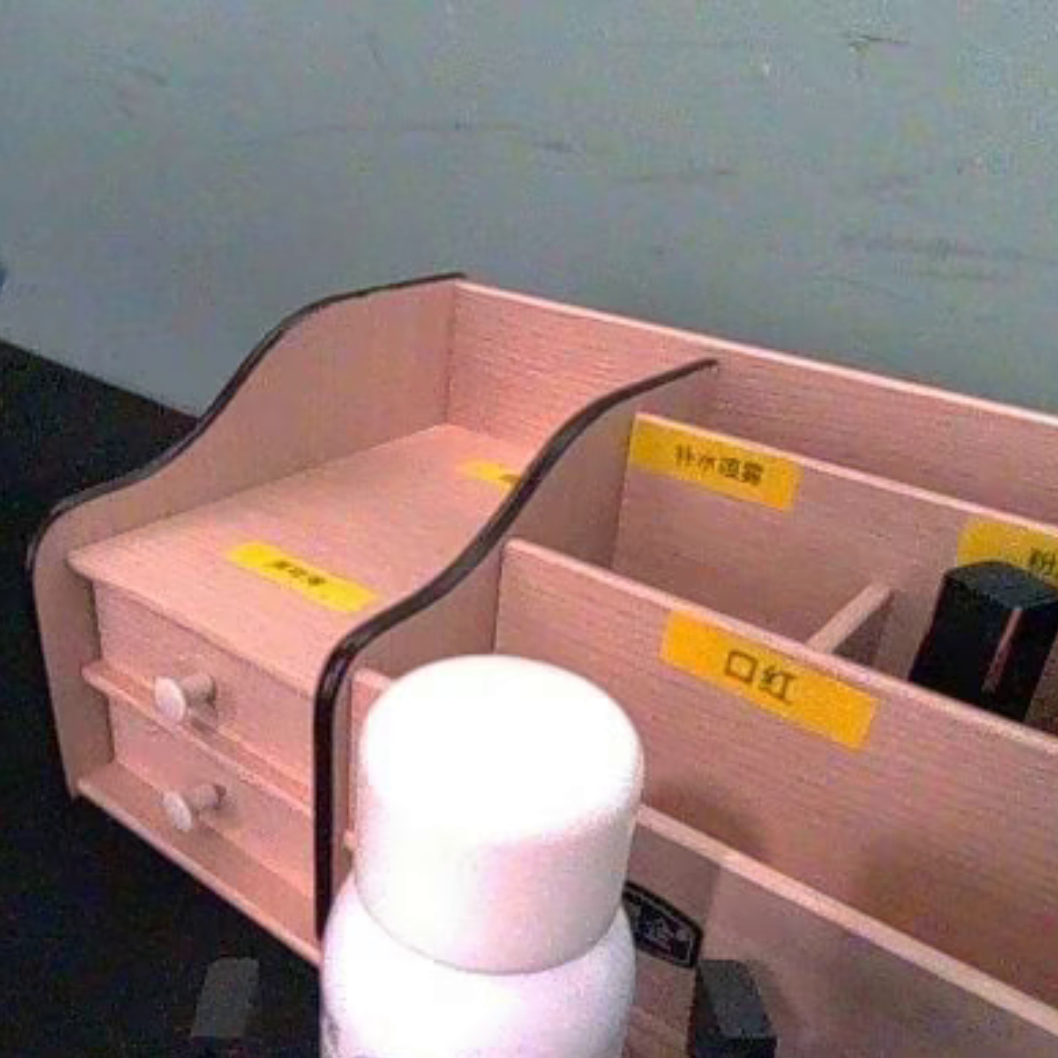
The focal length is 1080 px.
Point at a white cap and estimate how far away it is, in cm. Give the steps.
Location: (497, 803)
Opposite edges: (358, 794), (630, 833)
Size in pixels = √((630 − 358)² + (833 − 794)²) = 275 px
Real size ≈ 3.3 cm
Depth = focal length × real size / size in pixels = 1080 × 3.3 / 275 = 13.0 cm
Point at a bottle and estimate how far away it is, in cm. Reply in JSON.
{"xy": [478, 947], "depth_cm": 12.8}
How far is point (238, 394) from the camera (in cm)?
33.3
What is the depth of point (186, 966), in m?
0.285
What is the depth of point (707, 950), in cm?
20.5
